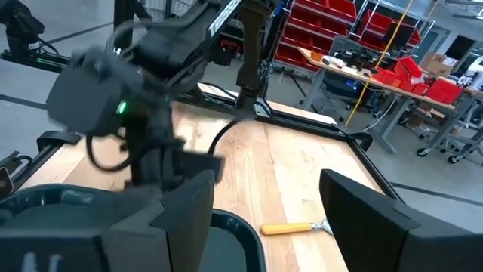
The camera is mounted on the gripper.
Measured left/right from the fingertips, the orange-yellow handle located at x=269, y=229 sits 3 cm right.
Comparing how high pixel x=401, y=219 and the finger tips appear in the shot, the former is lower.
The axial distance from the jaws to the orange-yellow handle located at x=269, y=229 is 23 cm.
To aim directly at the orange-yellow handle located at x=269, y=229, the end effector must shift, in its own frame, down.
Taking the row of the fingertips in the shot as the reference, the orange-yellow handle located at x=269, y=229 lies below it.
